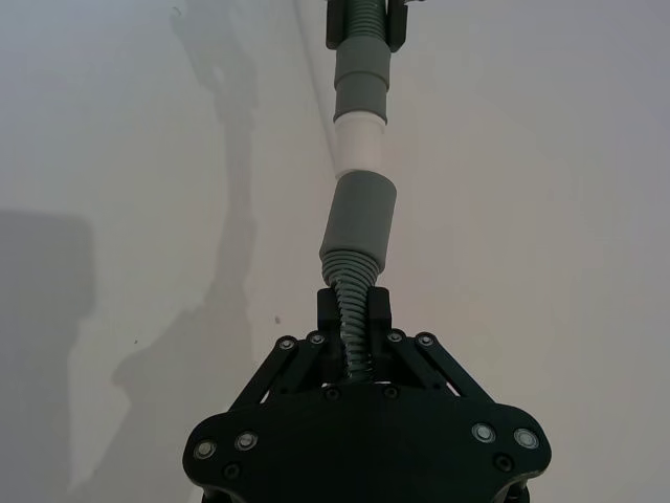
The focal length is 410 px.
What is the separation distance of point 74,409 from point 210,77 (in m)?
0.229

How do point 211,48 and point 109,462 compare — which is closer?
point 109,462

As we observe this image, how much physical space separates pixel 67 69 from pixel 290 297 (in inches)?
7.11

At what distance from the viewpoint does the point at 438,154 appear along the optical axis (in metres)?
0.455

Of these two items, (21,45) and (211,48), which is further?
(211,48)

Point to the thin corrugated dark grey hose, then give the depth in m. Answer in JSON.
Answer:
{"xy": [356, 314], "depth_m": 0.162}

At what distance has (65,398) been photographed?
0.161 metres

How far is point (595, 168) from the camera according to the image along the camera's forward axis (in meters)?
0.364

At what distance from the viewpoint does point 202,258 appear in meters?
0.236

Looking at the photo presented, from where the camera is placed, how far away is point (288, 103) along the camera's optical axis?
1.212 feet

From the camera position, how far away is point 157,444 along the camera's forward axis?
182 mm

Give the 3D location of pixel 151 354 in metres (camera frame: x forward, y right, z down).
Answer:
(0.194, -0.088, 0.049)

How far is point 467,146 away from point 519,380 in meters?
0.241

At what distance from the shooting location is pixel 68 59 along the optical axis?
8.21 inches

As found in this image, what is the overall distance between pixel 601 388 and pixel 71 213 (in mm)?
391

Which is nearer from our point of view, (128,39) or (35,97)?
(35,97)

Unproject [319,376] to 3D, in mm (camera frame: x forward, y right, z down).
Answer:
(147, -6, 45)

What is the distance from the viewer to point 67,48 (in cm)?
21.0
